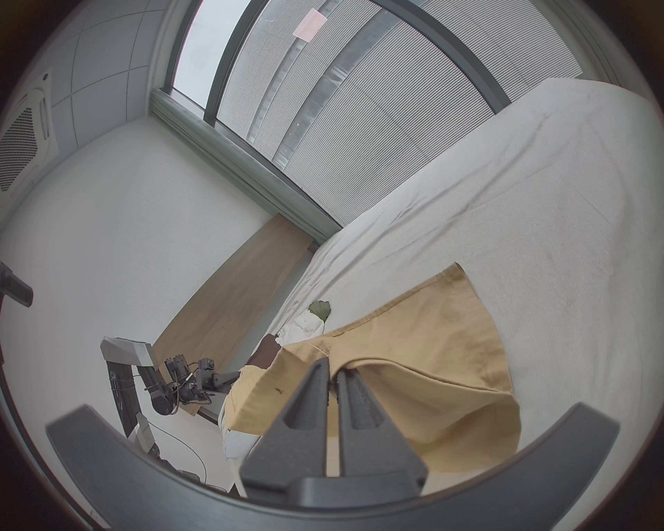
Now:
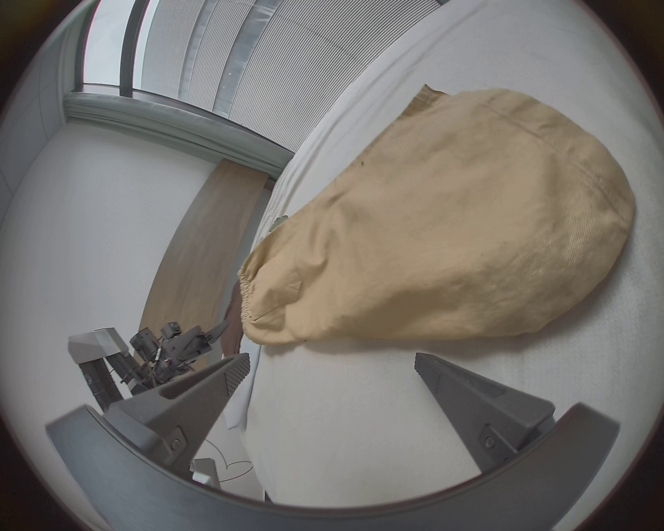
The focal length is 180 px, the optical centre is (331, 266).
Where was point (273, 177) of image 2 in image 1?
[317, 242]
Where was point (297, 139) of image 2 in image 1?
[346, 213]
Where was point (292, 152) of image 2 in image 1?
[338, 226]
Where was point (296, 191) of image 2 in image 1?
[339, 280]
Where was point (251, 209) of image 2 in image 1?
[291, 267]
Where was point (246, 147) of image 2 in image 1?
[301, 211]
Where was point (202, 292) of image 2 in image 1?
[228, 327]
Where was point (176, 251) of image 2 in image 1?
[216, 283]
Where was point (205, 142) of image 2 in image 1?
[268, 195]
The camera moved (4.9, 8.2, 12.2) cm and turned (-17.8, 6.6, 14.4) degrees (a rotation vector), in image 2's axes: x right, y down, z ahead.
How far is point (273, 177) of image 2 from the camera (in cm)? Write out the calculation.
In image 1: (317, 242)
Lens distortion: too large to triangulate
Depth ~ 127.2 cm
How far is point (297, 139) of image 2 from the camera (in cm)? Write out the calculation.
In image 1: (346, 213)
Lens distortion: too large to triangulate
Depth ~ 105.9 cm
